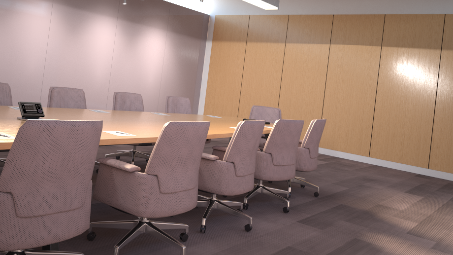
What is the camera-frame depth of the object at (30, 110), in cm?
354.3
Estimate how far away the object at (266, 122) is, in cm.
618.0
